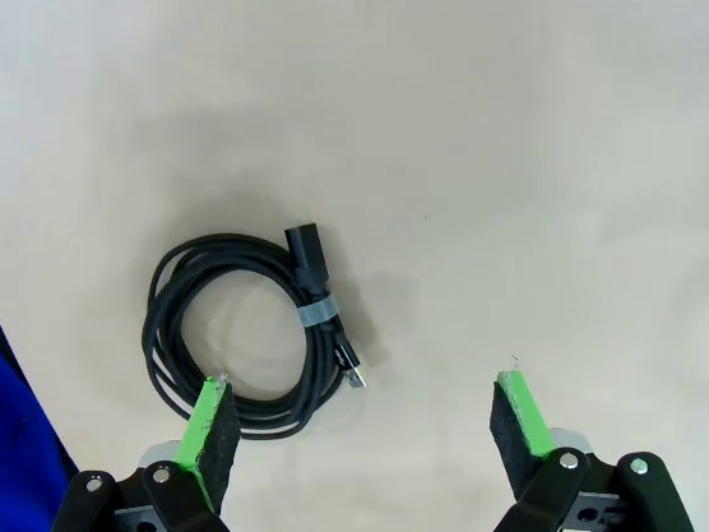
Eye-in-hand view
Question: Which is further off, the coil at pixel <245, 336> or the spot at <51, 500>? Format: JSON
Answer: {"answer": "spot at <51, 500>"}

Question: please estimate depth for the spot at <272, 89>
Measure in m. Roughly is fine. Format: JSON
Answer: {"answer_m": 0.23}

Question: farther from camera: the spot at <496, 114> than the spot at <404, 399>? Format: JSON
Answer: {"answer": false}

